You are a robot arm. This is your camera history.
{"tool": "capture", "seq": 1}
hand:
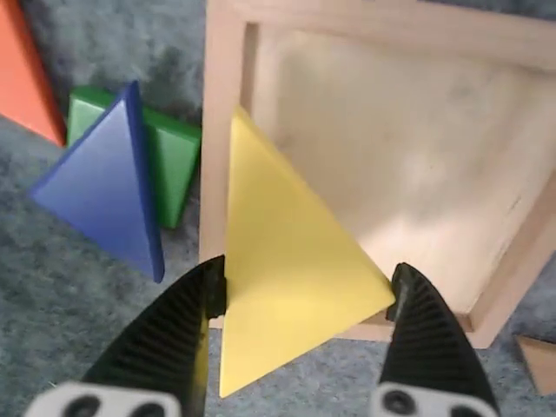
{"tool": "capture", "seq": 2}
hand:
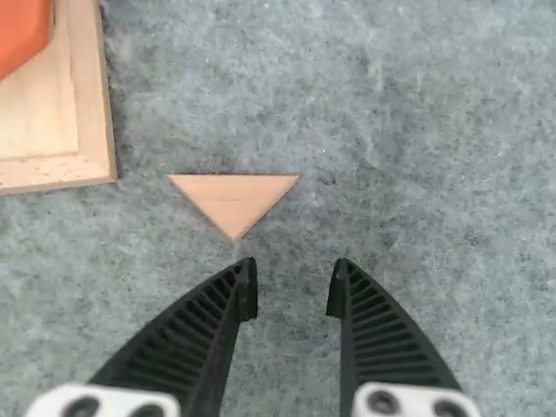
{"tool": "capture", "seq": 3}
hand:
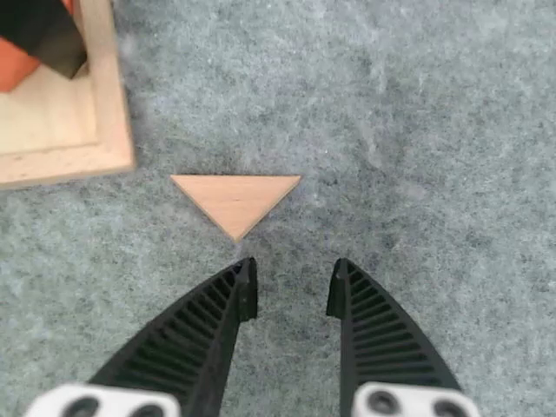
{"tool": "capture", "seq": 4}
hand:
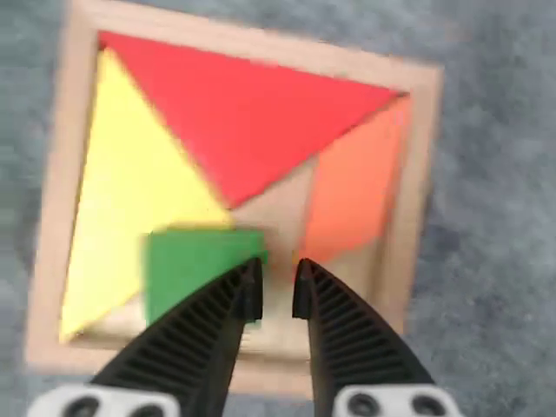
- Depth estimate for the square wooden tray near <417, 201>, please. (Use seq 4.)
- ~138 millimeters
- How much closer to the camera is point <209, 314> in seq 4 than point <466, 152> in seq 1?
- 30 millimeters
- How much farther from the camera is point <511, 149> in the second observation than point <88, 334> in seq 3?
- 37 millimeters
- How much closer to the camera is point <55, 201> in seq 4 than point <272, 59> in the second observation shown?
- 38 millimeters
